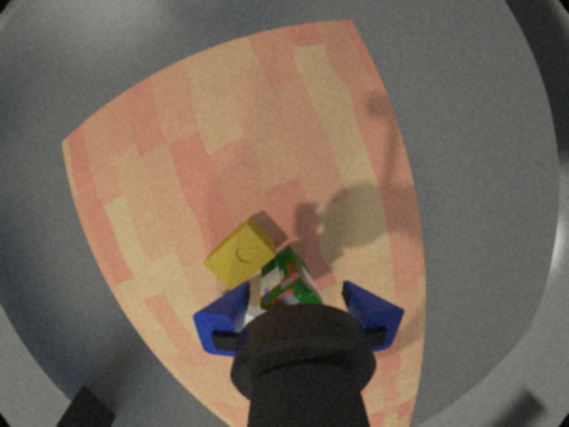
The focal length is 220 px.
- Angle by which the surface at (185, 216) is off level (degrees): 0
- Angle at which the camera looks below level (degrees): 79
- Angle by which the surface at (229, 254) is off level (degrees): 1
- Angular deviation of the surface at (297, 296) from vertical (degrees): 90
